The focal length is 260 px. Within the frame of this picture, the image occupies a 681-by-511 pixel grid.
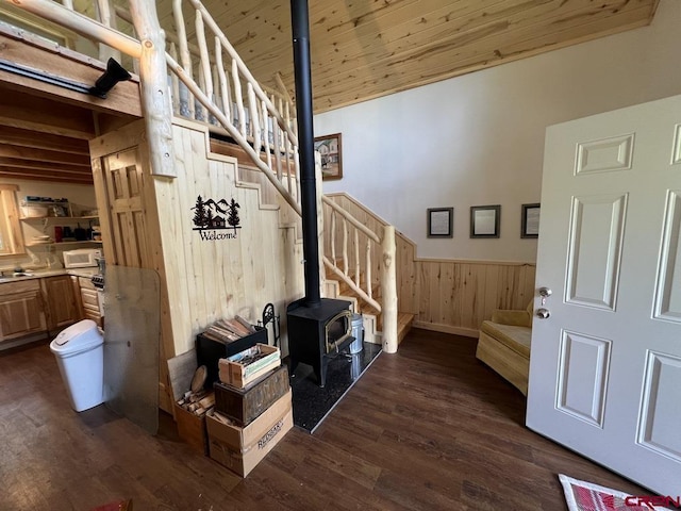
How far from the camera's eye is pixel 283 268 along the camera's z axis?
2.84 meters

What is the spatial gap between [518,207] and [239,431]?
3.45m

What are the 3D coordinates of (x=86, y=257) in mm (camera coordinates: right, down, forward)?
(-3748, 24, 3842)

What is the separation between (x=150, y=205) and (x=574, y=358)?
115 inches

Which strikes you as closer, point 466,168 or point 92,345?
point 92,345

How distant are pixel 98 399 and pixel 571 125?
4059 millimetres

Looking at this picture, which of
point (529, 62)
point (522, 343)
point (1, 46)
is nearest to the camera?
point (1, 46)

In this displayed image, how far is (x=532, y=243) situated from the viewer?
3.00 metres

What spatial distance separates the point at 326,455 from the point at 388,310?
1.59 meters

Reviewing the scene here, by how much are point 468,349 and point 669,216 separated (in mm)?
2185

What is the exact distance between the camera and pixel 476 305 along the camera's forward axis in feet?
11.0

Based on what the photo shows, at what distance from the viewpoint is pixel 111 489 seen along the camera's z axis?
1518 millimetres

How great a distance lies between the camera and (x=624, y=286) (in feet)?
4.65

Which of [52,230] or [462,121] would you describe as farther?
[52,230]

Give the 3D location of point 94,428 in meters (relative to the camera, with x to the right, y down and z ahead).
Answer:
(-1.88, 1.32, 1.99)

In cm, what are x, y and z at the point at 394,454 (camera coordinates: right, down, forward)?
(35, 130, 170)

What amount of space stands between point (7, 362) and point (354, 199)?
184 inches

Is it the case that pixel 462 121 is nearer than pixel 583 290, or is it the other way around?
pixel 583 290

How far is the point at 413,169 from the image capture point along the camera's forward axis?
11.7 feet

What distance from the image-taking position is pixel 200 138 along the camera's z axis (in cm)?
198

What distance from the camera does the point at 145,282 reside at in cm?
196

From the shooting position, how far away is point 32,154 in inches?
104

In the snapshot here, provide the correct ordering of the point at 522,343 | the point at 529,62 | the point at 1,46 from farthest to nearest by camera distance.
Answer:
the point at 529,62
the point at 522,343
the point at 1,46
